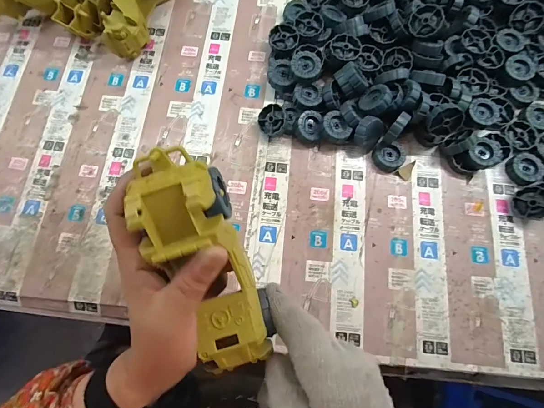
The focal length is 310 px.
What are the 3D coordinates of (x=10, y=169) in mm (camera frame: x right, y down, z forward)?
(-339, -45, 397)

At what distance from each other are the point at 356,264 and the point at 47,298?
358 millimetres

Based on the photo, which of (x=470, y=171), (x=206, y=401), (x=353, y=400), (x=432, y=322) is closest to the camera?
(x=353, y=400)

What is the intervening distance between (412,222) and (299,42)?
0.272 m

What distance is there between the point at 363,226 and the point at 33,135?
447 mm

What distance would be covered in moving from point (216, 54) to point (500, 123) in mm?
390

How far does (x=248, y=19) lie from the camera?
44.3cm

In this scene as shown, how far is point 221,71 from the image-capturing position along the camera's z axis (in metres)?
0.425

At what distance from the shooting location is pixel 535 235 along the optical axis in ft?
1.242

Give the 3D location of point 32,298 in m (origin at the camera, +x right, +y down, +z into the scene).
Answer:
(-0.276, 0.108, 0.355)

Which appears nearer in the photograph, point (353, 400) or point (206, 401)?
point (353, 400)

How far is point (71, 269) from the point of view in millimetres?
363

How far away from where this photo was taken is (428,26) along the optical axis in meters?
0.395

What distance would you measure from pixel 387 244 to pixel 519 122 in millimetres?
240

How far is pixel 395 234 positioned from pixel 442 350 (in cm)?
13.3

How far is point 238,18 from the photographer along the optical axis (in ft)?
1.457

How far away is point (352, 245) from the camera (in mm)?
370

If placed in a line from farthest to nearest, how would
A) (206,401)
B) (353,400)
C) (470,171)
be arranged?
(470,171) → (206,401) → (353,400)

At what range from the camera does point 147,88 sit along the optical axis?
1.379 ft

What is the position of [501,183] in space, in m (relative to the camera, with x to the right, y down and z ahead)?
(0.288, -0.027, 0.396)

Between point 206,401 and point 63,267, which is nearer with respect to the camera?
point 206,401

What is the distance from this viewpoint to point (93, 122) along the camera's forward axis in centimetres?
40.9

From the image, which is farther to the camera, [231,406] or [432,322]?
[432,322]
